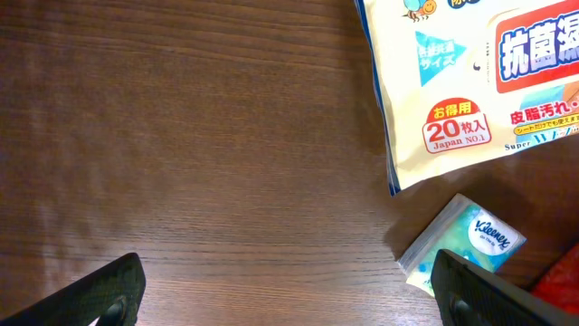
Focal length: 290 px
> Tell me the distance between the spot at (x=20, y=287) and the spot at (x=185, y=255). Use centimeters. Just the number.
14.3
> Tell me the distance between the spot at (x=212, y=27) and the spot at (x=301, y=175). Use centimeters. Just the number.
11.9
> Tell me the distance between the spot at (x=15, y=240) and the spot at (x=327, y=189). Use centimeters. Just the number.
25.1
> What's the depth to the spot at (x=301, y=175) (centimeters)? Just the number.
22.1
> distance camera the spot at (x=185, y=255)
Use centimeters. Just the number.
23.7
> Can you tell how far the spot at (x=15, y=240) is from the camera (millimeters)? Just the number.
232
